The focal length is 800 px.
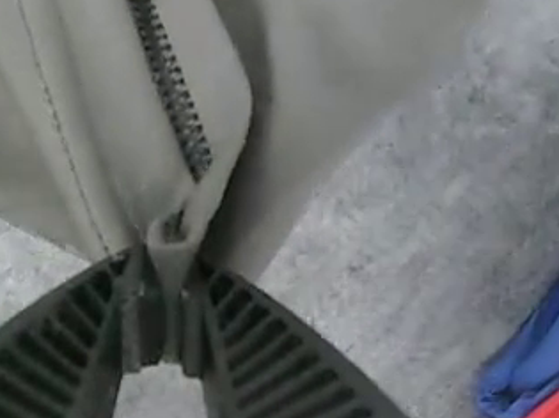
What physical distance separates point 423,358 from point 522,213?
57 millimetres

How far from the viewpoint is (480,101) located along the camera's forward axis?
0.245m

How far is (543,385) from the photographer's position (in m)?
0.248

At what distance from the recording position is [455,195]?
253mm

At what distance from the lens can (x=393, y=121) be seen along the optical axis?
242 millimetres

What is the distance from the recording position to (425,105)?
0.794 feet

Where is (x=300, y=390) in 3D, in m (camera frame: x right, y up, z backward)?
(0.003, -0.022, -0.101)

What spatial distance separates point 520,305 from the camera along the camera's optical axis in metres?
0.269

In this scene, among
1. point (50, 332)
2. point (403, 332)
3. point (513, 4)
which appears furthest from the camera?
point (403, 332)

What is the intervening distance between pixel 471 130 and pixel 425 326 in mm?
66

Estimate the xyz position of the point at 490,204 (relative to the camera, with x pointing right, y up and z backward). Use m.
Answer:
(0.066, 0.002, -0.256)

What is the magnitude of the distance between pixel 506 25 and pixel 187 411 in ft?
0.506

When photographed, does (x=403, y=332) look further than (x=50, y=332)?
Yes

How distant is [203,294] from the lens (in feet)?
0.409

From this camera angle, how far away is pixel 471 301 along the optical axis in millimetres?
266

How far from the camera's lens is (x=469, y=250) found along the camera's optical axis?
260 millimetres

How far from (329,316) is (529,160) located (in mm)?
79

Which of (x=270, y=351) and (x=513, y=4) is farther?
(x=513, y=4)

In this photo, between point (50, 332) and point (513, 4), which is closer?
point (50, 332)

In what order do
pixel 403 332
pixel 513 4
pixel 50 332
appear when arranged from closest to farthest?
pixel 50 332
pixel 513 4
pixel 403 332

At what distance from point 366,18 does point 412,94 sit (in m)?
0.046

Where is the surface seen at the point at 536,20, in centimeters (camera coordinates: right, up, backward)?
(7.6, 5.6, -24.0)
